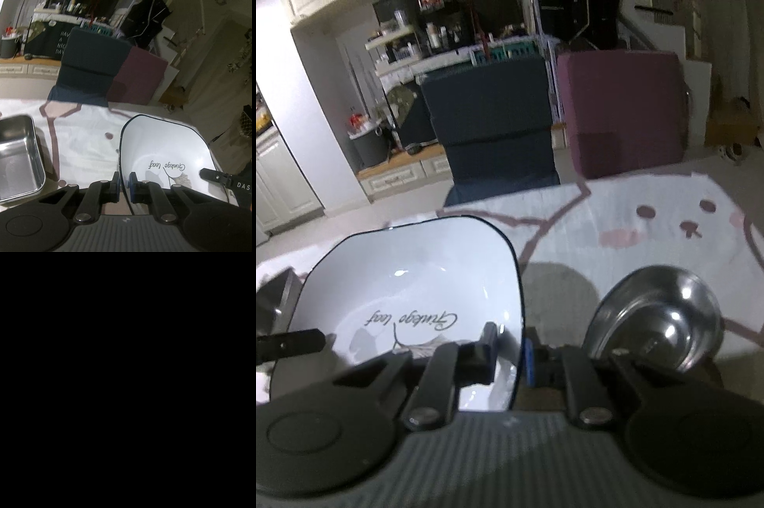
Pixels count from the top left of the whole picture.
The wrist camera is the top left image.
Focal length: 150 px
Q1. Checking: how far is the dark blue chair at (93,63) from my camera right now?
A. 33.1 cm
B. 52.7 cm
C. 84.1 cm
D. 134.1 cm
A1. C

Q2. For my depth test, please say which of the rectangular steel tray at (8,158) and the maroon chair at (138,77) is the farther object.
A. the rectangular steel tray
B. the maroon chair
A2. B

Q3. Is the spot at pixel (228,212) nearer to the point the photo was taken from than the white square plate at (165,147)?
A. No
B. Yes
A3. B

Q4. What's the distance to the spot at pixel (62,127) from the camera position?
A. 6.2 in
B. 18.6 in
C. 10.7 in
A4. C

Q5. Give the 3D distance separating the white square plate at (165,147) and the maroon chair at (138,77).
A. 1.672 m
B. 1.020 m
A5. A

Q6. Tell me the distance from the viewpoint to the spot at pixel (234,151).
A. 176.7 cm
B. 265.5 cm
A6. A

